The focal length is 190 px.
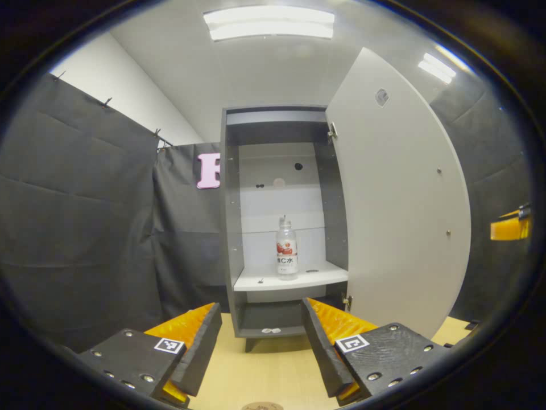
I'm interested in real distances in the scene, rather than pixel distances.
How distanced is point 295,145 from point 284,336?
0.95 metres

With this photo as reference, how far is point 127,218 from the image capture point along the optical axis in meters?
0.91

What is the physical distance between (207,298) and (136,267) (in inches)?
22.48

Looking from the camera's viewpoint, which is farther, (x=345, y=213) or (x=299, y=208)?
(x=299, y=208)

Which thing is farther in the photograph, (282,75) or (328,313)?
(282,75)

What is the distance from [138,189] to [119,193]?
0.20m

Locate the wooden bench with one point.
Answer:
(266, 369)

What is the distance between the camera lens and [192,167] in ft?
4.54

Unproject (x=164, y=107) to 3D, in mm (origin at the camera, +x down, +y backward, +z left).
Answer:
(-1584, -1873, 1481)

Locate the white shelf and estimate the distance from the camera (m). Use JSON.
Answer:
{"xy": [323, 277], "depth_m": 0.531}

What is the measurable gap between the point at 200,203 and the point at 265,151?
72.9 centimetres

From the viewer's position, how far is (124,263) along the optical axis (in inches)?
31.46

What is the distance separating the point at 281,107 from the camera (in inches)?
24.18

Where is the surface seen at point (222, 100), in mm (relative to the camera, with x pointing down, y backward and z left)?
(-1886, -2364, 748)

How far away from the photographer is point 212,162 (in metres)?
1.44

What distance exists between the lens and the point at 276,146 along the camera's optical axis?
86.9cm

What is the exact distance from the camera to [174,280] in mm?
1099

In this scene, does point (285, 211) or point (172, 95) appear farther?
point (172, 95)

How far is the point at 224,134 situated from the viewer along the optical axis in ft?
1.84
